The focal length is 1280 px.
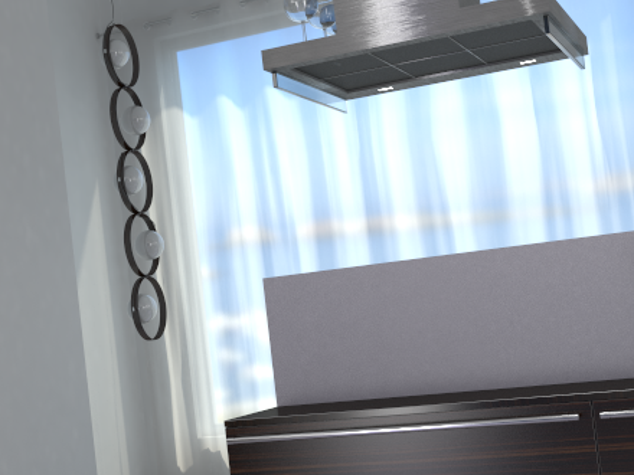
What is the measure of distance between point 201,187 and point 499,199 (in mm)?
1768

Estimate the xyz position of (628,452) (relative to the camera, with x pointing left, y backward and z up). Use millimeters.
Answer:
(-838, -3582, -586)

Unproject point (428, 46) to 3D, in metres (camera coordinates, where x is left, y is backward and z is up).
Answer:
(-0.38, -4.57, 0.66)

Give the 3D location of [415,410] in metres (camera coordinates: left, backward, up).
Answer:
(-0.28, -3.77, -0.51)

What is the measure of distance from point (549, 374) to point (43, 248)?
2301 mm

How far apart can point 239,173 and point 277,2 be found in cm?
102

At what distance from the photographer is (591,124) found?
700cm

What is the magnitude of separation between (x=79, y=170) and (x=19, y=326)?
2.57 metres

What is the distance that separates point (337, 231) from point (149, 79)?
1.53m

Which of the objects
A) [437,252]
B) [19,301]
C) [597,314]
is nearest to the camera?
[597,314]

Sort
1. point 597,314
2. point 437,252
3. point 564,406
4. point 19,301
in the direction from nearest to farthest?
point 564,406 → point 597,314 → point 19,301 → point 437,252

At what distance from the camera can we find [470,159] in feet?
23.6

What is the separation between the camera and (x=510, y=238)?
7166 mm

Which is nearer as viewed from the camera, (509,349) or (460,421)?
(460,421)

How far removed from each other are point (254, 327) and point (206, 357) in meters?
0.36

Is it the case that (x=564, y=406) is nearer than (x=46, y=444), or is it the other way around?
(x=564, y=406)

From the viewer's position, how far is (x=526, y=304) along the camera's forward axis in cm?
415

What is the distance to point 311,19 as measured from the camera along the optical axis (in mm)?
4788

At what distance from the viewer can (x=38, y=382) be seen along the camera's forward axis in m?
5.19

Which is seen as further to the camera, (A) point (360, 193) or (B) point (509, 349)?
(A) point (360, 193)

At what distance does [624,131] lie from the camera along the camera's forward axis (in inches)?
276

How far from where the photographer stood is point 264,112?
25.1 ft

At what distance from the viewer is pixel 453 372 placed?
4.22m
